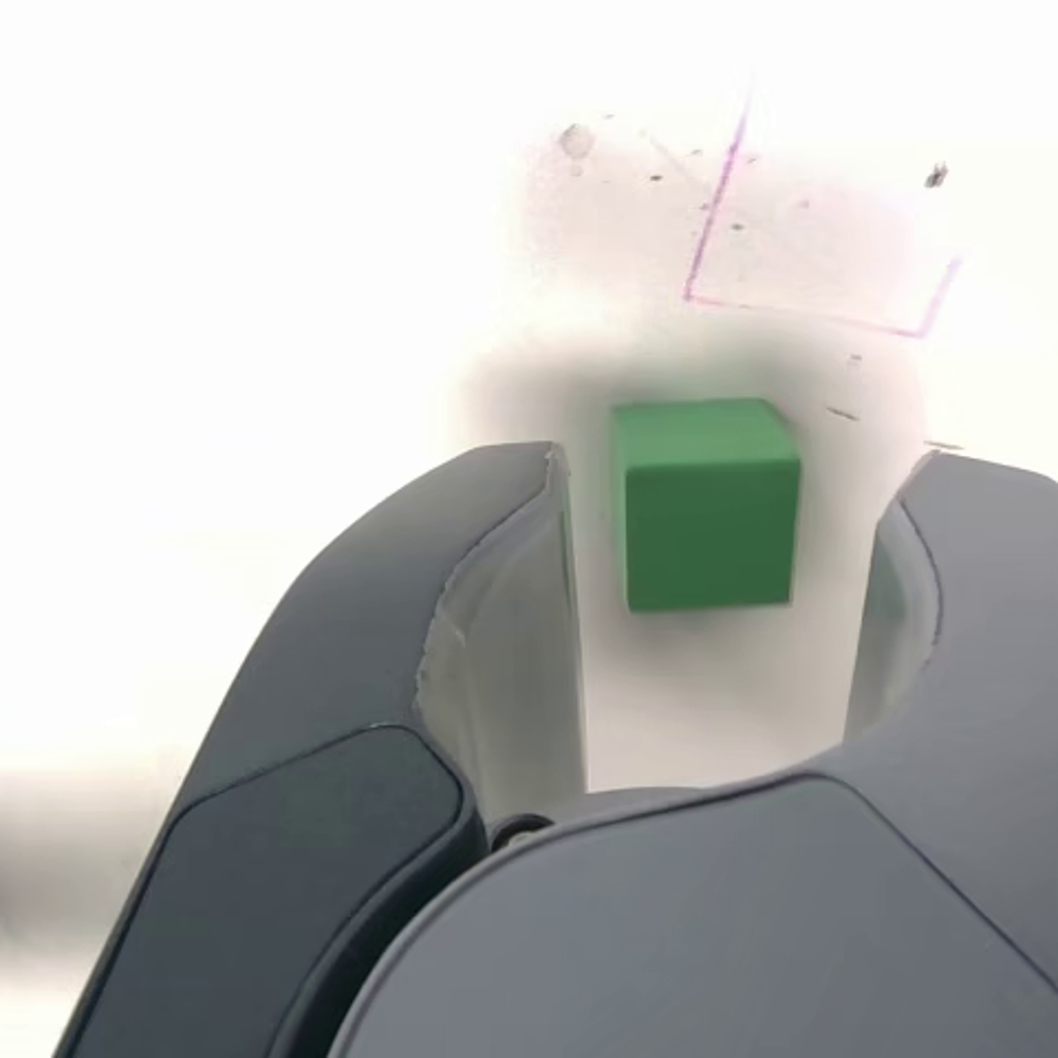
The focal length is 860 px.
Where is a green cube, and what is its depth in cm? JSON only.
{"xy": [706, 472], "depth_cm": 19.2}
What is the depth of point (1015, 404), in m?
0.228
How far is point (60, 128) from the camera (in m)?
0.192
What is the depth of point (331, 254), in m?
0.206
